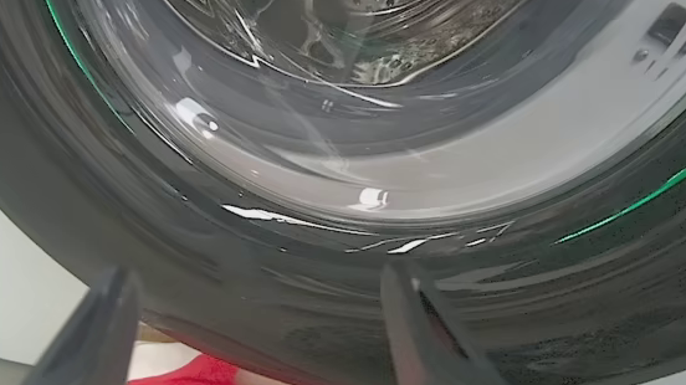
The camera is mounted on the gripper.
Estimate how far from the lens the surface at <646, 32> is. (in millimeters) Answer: 356 mm.
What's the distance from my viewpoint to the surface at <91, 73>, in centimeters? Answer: 29.4 cm.
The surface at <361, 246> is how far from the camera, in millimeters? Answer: 349 mm.
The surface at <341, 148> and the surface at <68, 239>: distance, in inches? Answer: 6.5 in.
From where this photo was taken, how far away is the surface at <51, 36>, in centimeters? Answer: 27.9 cm.
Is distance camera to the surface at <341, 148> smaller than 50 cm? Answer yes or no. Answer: Yes.
